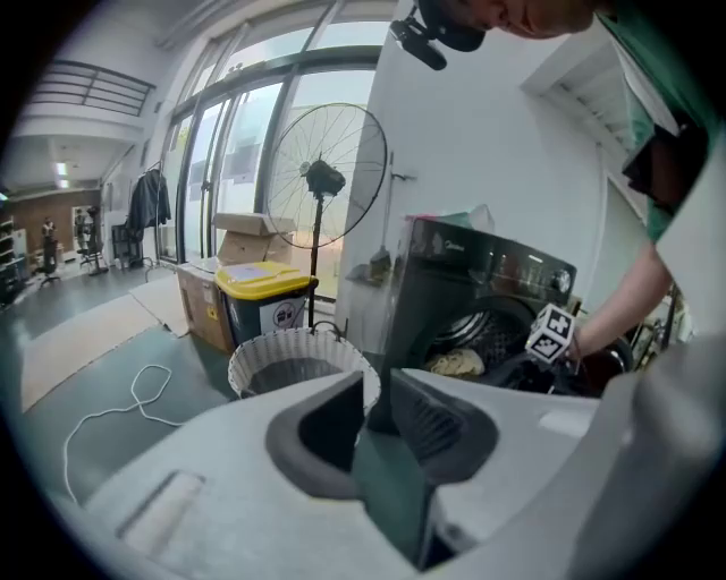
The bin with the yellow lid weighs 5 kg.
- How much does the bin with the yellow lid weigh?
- 5 kg
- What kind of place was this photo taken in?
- a large indoor room with tall windows
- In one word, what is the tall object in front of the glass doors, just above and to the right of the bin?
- fan
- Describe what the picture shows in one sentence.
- A person leans over beside an open dark front-loading washing machine, with a white basket, a yellow-lidded bin and a standing fan nearby.
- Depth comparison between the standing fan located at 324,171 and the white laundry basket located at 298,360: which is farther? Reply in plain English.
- The standing fan is deeper.
